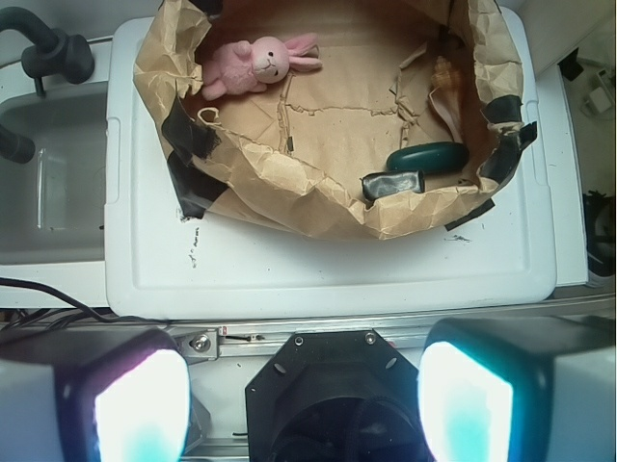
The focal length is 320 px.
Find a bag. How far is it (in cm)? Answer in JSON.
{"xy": [277, 158], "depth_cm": 17.0}
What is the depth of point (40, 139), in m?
0.300
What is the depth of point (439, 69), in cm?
27.3
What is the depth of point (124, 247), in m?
0.279
